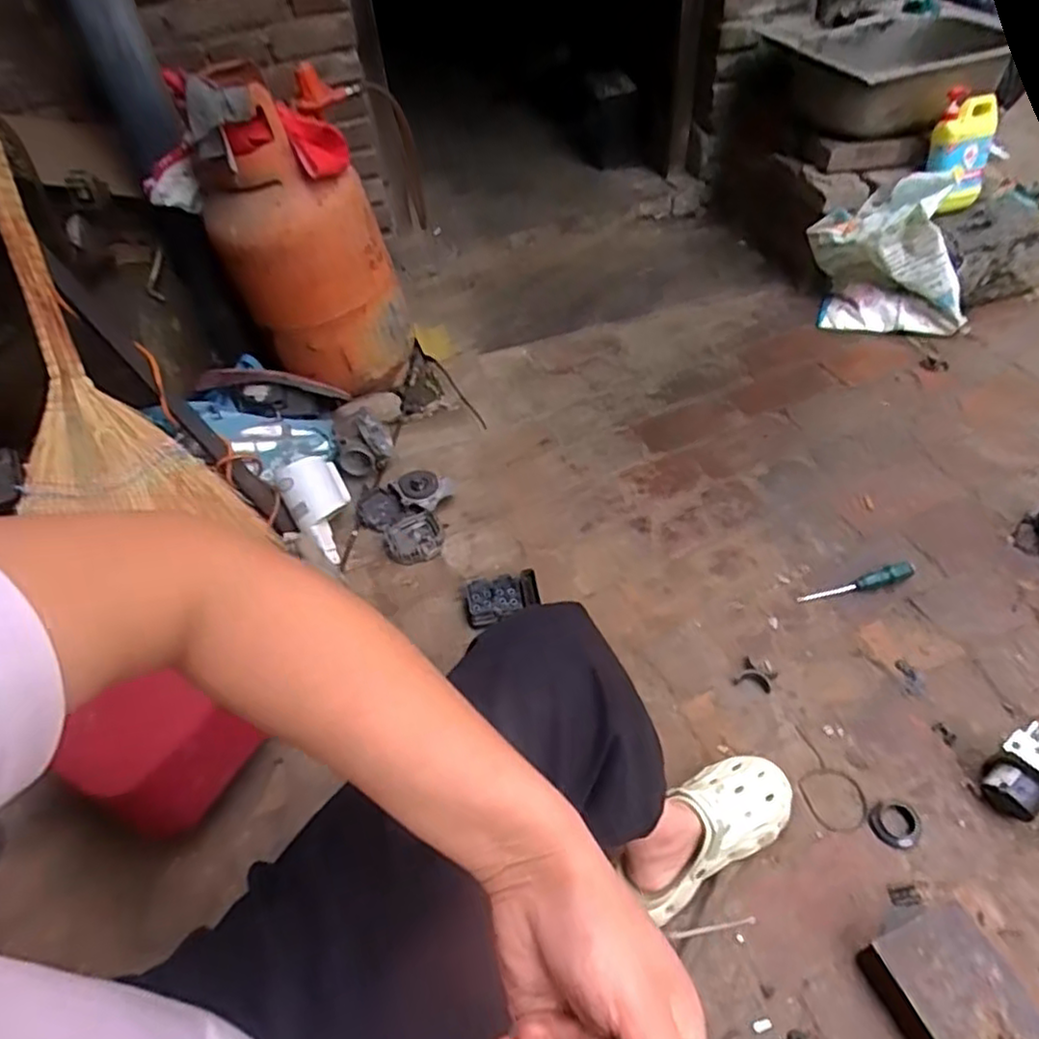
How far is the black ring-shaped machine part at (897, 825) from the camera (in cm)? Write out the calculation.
Edges: (867, 821), (920, 821)
True span across the line of sight ~ 6.9 cm
Span in pixels = 920 - 867 = 53 px
Focal length ~ 690 px
Depth = focal length * true span / span in pixels = 690 * 6.9 / 53 = 89.8 cm
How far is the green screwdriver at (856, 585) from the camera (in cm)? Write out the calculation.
Edges: (797, 603), (913, 567)
True span across the line of sight ~ 19.6 cm
Span in pixels = sqrt((913 - 797)**2 + (603 - 567)**2) = 121 px
Depth = focal length * true span / span in pixels = 690 * 19.6 / 121 = 111.8 cm
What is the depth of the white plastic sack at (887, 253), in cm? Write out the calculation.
Edges: (917, 172), (918, 335)
True span across the line of sight ~ 35.0 cm
Span in pixels = sqrt((918 - 917)**2 + (335 - 172)**2) = 163 px
Depth = focal length * true span / span in pixels = 690 * 35.0 / 163 = 148.2 cm
